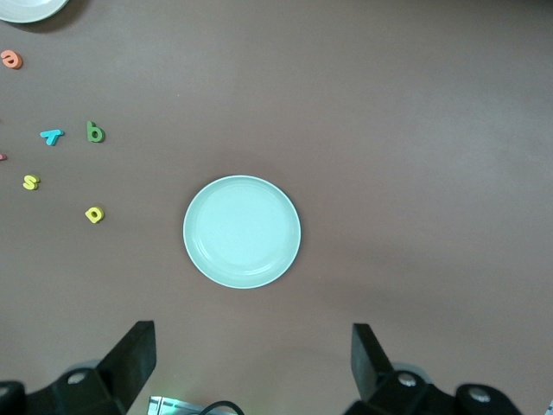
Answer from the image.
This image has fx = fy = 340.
The blue plate located at 240,229 — how far ahead of the fingertips along the approach axis?
Answer:
about 0.420 m
The blue plate located at 240,229, relative to the gripper: left side or right side?
Answer:
left
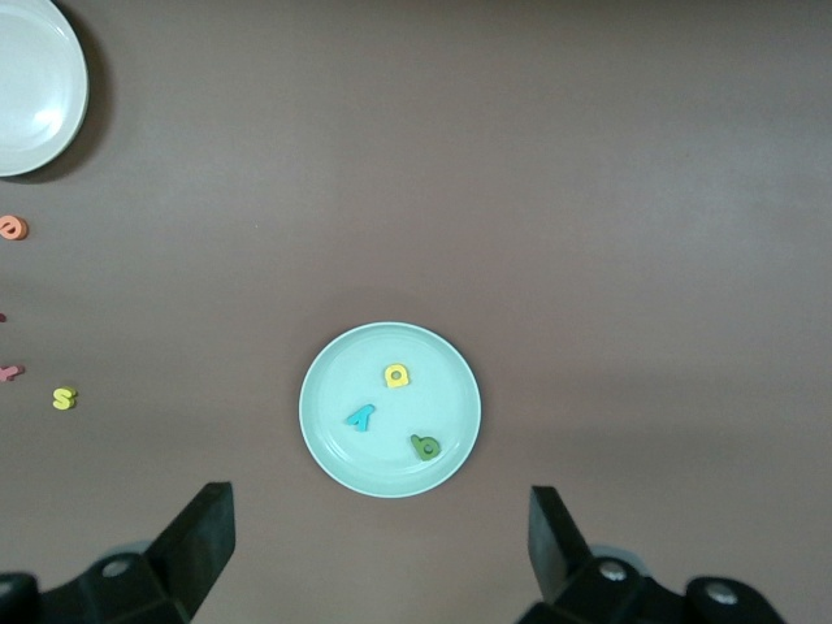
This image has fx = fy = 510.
The blue plate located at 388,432 — how far ahead of the fingertips along the approach axis?
Answer:
about 0.398 m
